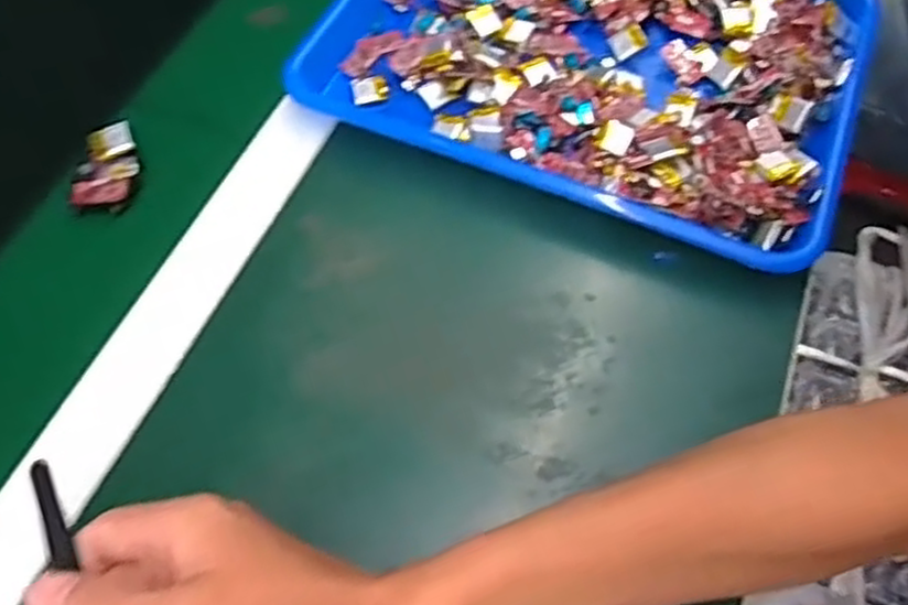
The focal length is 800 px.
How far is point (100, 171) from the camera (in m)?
0.474
